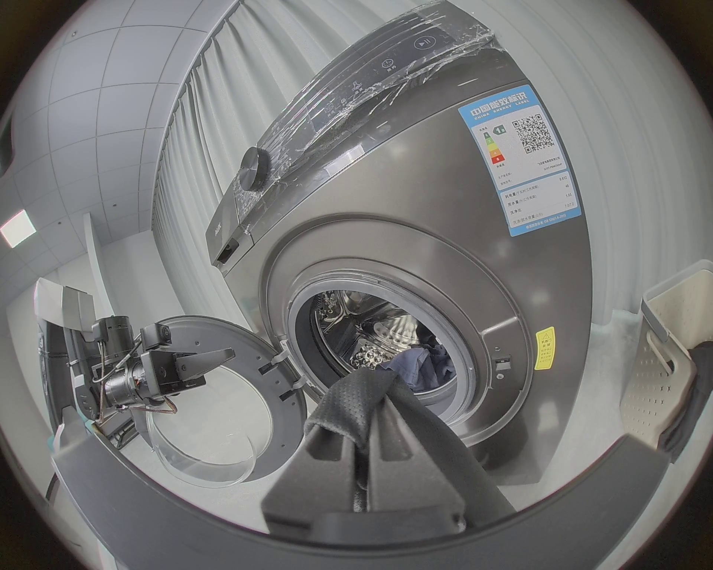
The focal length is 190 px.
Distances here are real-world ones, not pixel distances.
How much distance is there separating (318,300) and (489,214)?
0.31 metres

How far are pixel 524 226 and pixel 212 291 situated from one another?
2242 mm

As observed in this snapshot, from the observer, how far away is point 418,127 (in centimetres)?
12.4

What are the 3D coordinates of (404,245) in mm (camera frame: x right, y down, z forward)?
(45, -38, 181)

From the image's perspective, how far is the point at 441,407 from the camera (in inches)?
10.75

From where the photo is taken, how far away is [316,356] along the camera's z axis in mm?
393

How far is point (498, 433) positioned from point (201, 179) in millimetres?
2019

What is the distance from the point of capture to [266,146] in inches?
7.95

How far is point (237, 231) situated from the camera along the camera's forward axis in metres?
0.28

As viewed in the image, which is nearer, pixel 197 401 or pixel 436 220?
pixel 436 220

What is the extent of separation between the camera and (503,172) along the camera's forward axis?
0.11 meters

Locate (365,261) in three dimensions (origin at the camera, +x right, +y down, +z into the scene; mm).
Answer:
(9, -27, 215)

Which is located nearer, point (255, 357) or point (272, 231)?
point (272, 231)

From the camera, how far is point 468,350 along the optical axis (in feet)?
0.61

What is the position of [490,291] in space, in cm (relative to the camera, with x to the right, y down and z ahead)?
(12.1, 0.6, 15.5)

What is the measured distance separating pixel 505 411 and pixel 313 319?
37.3 cm

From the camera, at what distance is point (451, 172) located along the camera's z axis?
12.9cm

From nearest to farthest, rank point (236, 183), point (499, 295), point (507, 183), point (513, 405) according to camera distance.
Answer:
point (507, 183) < point (499, 295) < point (513, 405) < point (236, 183)

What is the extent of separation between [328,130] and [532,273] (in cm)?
22.0

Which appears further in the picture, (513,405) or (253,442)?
(253,442)

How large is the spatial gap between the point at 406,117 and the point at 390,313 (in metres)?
0.53

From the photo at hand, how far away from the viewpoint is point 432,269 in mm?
179

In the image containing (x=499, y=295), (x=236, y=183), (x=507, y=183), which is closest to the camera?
(x=507, y=183)
